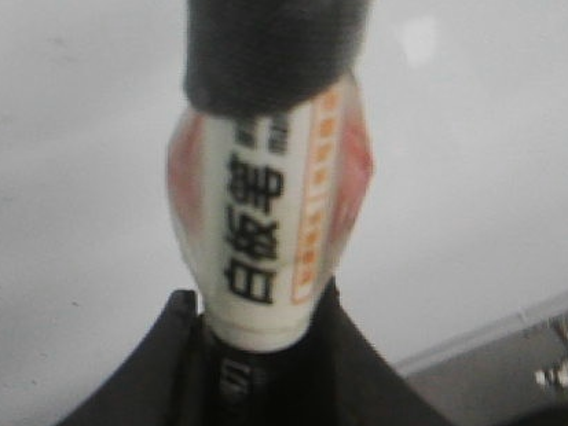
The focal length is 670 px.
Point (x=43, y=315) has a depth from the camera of 259mm.
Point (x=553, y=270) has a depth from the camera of 369mm.
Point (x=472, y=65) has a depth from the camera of 247mm.
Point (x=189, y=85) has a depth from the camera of 79mm.
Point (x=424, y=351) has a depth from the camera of 384mm.
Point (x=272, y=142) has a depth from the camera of 76mm.
